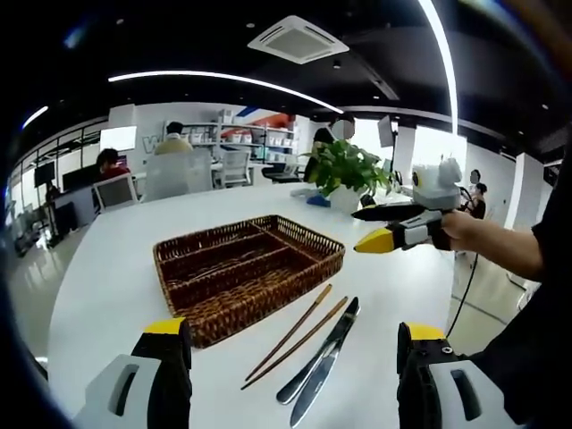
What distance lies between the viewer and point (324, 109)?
4.75 metres

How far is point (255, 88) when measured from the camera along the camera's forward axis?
347.1 centimetres

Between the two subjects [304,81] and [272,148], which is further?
[272,148]

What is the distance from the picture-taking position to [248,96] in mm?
3685

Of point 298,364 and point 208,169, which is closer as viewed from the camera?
point 298,364

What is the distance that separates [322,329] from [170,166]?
118.1 cm

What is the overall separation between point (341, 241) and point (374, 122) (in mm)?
4926

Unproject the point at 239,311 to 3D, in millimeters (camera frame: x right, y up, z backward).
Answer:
(-72, -102, -218)

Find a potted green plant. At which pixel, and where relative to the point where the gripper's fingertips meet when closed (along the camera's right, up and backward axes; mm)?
(344,170), offset (190, 288, -568)

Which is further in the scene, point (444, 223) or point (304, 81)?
point (304, 81)

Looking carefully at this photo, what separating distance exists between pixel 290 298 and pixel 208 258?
178 millimetres

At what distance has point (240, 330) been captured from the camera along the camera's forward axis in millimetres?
230

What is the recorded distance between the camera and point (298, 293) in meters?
0.30

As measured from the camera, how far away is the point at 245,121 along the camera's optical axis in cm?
406.2

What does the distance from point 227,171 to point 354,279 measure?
8.868 ft

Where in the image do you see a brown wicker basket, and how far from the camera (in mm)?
(317, 239), 447 mm

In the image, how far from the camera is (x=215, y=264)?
0.35 metres

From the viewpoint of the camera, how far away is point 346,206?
2.616ft

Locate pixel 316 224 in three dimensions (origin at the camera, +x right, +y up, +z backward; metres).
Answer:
(0.069, 0.022, -0.640)
